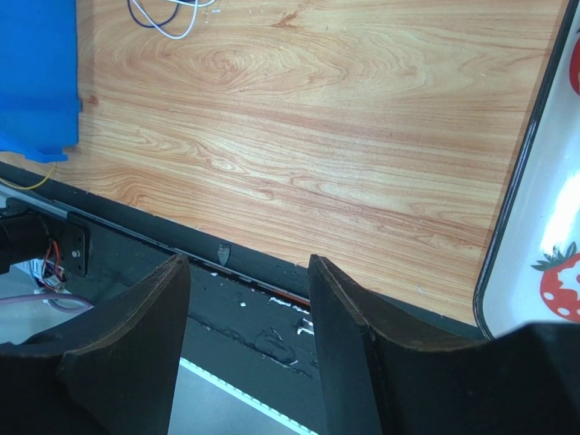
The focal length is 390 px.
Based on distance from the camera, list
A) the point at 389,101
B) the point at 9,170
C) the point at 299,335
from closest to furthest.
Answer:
the point at 389,101
the point at 299,335
the point at 9,170

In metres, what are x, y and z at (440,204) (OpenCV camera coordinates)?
(0.108, -0.009, 0.294)

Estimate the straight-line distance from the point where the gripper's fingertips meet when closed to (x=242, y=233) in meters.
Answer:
0.232

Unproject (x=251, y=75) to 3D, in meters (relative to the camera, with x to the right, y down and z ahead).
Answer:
(-0.035, -0.126, 0.343)

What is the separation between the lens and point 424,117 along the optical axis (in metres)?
0.288

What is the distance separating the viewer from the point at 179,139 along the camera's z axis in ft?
1.293

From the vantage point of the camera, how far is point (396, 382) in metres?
0.060

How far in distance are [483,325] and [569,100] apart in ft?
0.491

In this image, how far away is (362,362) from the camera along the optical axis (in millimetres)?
76

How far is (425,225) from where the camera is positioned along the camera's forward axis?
0.301m

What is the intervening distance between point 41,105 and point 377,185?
0.376 metres

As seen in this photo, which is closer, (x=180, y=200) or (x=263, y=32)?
(x=263, y=32)

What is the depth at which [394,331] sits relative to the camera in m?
0.075

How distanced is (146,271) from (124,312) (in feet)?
1.280

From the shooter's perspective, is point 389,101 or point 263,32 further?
point 263,32

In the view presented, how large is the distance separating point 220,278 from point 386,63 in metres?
0.250

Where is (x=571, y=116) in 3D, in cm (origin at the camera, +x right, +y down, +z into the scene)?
(16.5, -5.9, 24.7)

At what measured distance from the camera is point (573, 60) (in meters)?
0.237

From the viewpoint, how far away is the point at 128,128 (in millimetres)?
425

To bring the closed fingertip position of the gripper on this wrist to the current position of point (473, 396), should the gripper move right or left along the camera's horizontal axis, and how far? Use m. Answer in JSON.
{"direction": "right", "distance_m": 0.037}

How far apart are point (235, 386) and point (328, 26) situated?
0.355 m

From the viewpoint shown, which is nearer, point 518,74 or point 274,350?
point 518,74

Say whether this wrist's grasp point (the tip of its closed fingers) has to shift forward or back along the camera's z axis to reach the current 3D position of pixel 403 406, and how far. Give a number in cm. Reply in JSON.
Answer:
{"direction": "back", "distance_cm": 8.7}

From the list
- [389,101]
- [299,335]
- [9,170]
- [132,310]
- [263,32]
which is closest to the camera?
[132,310]

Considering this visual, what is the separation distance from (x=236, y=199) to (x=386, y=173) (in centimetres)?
14.3

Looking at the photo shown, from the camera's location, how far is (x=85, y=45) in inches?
17.08

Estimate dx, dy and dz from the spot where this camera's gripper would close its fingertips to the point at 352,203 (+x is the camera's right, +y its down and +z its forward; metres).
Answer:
(0.066, -0.028, 0.175)
